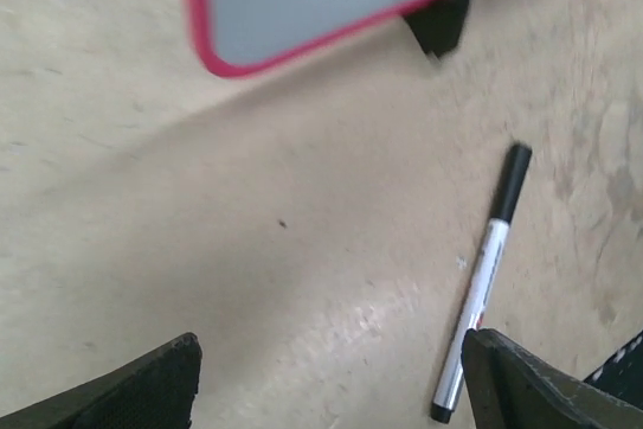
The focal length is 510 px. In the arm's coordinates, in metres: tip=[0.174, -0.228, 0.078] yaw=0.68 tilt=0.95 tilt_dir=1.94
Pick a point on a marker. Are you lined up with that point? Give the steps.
Marker: pixel (518, 155)
Where the gripper would land if lowered straight down: (280, 319)
Error right in the picture ≈ 0.118 m
Error up in the picture ≈ 0.079 m
Picture right, in the arm's axes = (cos(yaw), sin(yaw)) = (cos(0.68), sin(0.68)) = (0.778, 0.629)
Picture up, in the arm's axes = (-sin(yaw), cos(yaw)) = (-0.629, 0.778)
Move = error right × picture right + error up × picture up = 0.118 × (0.778, 0.629) + 0.079 × (-0.629, 0.778) = (0.042, 0.136) m
New position = tip + move = (0.174, -0.228) + (0.042, 0.136) = (0.216, -0.092) m
Distance to move = √(0.042² + 0.136²) = 0.142 m
Lined up (within 0.02 m)? 0.142 ≥ 0.02, so no
